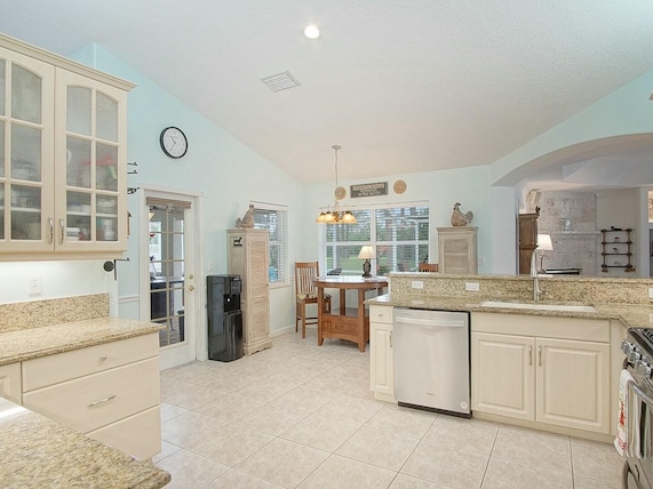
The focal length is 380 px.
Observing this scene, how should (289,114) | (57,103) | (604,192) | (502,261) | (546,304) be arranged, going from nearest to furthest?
(57,103) → (546,304) → (289,114) → (502,261) → (604,192)

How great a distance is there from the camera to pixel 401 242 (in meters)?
6.22

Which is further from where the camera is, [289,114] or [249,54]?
[289,114]

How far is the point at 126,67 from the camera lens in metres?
3.78

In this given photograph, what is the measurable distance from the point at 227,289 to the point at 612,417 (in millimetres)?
3707

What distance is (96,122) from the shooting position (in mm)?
2312

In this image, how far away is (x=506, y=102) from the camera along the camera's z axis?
3825 millimetres

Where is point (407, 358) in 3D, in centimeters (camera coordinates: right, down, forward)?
(66, 92, 309)

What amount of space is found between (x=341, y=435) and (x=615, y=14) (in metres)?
3.52

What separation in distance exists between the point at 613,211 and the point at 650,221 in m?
0.71

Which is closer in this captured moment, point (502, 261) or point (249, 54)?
point (249, 54)

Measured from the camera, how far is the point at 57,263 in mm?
2430

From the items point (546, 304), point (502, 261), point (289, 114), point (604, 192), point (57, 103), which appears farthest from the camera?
point (604, 192)

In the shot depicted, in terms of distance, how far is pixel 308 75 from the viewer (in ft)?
12.2

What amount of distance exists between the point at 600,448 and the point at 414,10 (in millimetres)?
3286

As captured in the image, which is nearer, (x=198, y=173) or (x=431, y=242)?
(x=198, y=173)

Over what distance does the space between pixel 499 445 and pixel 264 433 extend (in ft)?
5.35

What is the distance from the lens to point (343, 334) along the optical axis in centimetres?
517

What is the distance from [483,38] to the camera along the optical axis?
2.98 metres

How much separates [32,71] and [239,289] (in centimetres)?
305

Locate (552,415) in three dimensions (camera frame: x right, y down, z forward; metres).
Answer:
(1.58, 1.19, 2.66)

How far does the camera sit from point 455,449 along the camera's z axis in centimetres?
254

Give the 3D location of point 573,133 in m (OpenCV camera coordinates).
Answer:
(2.60, -1.18, 4.02)
